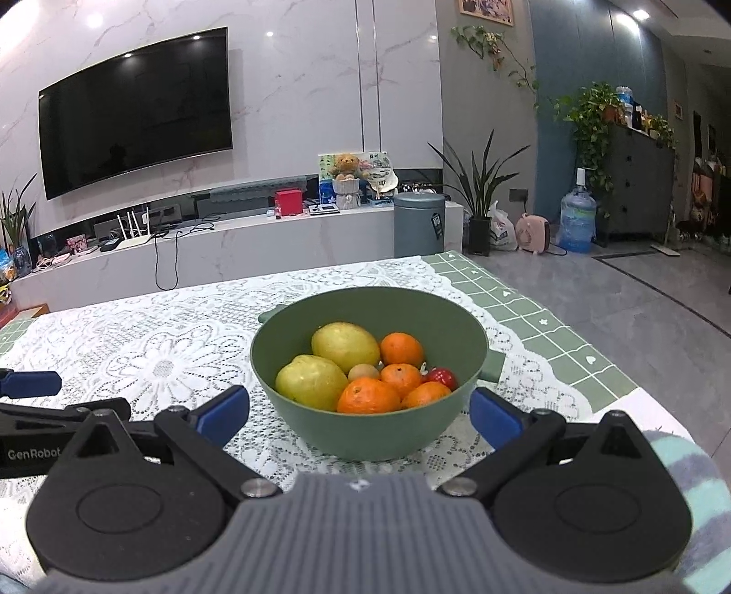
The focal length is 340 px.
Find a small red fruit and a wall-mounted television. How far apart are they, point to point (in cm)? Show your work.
Small red fruit: at (437, 374), depth ≈ 30.2 cm
Wall-mounted television: at (148, 106), depth ≈ 129.5 cm
Offset in the image plane ≈ 160.5 cm
Depth offset = 129.5 - 30.2 = 99.3 cm
Total distance = √(offset in the image plane² + depth offset²) = √(160.5² + 99.3²) = 188.7 cm
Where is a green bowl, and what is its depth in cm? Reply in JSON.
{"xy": [452, 339], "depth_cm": 32.4}
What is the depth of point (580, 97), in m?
1.800
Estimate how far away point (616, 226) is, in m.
2.078
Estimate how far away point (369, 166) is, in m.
1.795
